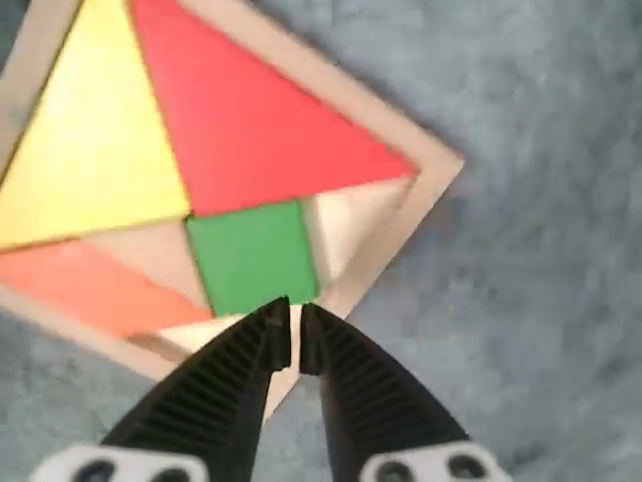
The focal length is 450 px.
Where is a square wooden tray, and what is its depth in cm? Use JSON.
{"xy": [432, 190], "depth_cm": 13.9}
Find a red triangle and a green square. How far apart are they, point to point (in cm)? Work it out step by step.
Red triangle: pixel (251, 131), depth ~ 12.8 cm
Green square: pixel (251, 256), depth ~ 14.3 cm
Offset in the image plane ~ 3.6 cm
Depth offset = 14.3 - 12.8 = 1.5 cm
Total distance = sqrt(offset in the image plane**2 + depth offset**2) = sqrt(3.6**2 + 1.5**2) = 3.9 cm
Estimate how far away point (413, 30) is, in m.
0.130
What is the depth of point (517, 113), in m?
0.139
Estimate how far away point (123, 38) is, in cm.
11.9
